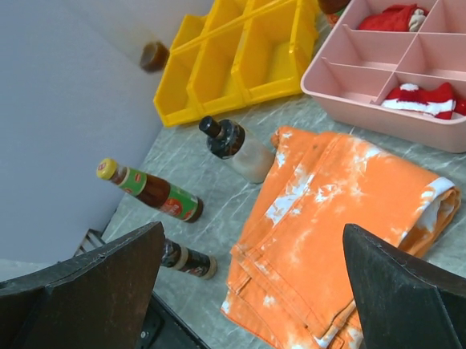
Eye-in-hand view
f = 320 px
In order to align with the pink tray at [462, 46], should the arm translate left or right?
Right.
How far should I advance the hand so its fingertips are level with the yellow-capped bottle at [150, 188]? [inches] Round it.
10 in.
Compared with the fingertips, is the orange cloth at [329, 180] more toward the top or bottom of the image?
Top.
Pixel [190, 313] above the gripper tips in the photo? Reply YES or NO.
NO.
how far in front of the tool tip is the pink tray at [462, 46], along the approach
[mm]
291 mm.
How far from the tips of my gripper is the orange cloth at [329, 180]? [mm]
289 mm.
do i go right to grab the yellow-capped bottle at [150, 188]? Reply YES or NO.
NO.
